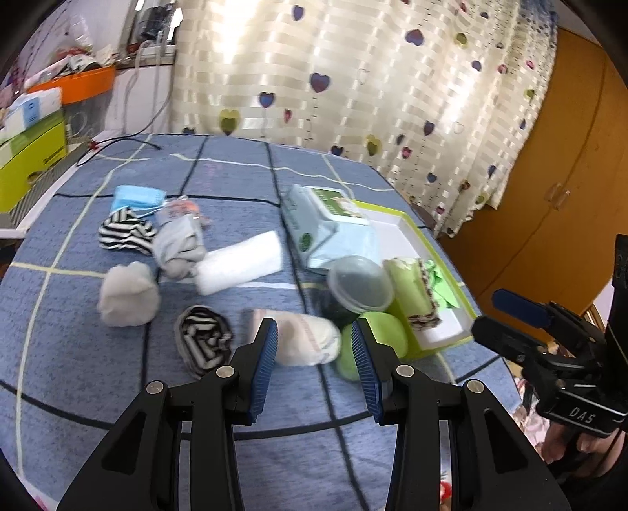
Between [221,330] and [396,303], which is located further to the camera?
[396,303]

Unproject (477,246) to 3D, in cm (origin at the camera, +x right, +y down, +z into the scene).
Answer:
(78.4, -8.3, 95.3)

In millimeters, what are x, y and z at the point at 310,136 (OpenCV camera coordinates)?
(-6, -407, 698)

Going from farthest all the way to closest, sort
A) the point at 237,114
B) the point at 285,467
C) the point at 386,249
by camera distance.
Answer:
the point at 237,114 → the point at 386,249 → the point at 285,467

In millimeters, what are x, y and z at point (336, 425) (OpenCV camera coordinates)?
(21, 145, 180)

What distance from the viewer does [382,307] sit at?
0.223 meters

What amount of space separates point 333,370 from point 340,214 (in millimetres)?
177

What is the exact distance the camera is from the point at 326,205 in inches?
11.62

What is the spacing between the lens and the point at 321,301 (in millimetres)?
260

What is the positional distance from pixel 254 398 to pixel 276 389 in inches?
5.35

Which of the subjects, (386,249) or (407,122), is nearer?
(386,249)

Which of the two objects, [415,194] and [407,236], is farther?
[415,194]

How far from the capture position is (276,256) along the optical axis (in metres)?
0.268

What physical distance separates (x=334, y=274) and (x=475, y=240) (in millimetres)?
1057

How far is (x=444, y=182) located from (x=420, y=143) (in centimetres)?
21.9

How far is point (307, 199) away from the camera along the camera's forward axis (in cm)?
31.3

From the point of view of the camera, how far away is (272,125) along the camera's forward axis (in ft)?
1.911

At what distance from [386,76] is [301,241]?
2.121 ft

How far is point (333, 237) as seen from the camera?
27.0 centimetres

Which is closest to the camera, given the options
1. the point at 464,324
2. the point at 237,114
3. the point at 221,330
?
the point at 221,330

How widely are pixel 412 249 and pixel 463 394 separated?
1.321ft

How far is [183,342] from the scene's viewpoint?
174mm

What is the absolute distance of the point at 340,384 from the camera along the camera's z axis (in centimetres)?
21.3
